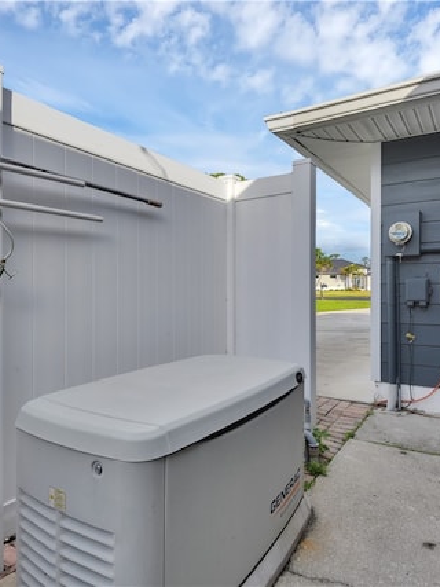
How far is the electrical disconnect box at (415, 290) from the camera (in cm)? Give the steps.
Endpoints: (418, 277), (418, 307)
Physical size ~ 28.9 cm
Size in pixels = 307 - 277 = 30 px
Focal length ~ 380 px
Depth = focal length * physical size / size in pixels = 380 * 28.9 / 30 = 366.1 cm
